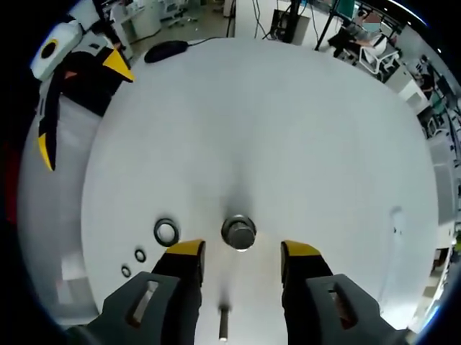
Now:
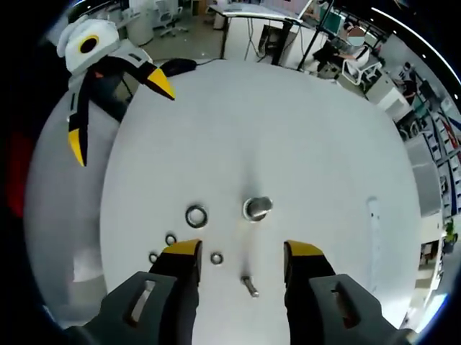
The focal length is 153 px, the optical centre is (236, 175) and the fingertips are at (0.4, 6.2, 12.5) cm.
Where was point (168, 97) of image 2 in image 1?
[129, 81]
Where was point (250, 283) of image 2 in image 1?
[226, 317]
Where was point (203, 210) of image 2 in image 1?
[173, 225]
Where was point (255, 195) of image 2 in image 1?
[249, 198]
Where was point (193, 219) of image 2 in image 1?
[162, 235]
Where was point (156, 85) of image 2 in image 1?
[113, 70]
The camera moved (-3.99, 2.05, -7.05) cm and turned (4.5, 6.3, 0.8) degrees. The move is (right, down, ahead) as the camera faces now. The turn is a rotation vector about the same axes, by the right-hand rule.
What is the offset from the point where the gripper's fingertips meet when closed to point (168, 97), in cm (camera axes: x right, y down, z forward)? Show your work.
Match in image 1: (129, 81)
Lens distortion: too large to triangulate
Depth: about 16.1 cm
Right of the camera: about -8.5 cm
Down from the camera: about -9.9 cm
Offset = (right, down, depth) - fingertips = (-8.5, -9.9, 16.1) - (0.4, 6.2, 12.5) = (-8.9, -16.1, 3.6) cm
Would closing now pinch that exact spot? no
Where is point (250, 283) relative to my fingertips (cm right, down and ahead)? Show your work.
Match in image 1: (226, 317)
Lens distortion: too large to triangulate
Depth: about 17.1 cm
Right of the camera: about 1.9 cm
Down from the camera: about 14.8 cm
Offset = (right, down, depth) - fingertips = (1.9, 14.8, 17.1) - (0.4, 6.2, 12.5) = (1.5, 8.6, 4.6) cm
Would closing now pinch that exact spot? no
